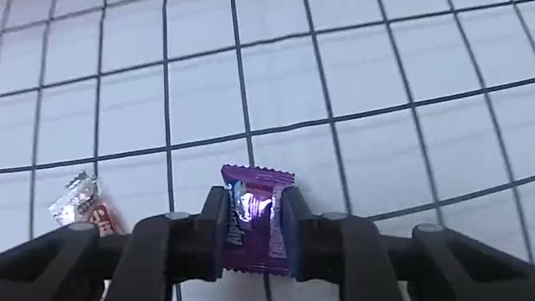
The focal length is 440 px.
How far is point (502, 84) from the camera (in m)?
0.189
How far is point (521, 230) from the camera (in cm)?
15.8
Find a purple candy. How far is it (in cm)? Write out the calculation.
Location: (256, 220)
Edges: (251, 272), (258, 167)
Apparent size = √((258 − 251)² + (272 − 167)²) = 105 px
Real size ≈ 3.5 cm
Distance = focal length × real size / apparent size = 440 × 3.5 / 105 = 14.7 cm
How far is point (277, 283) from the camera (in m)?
0.167
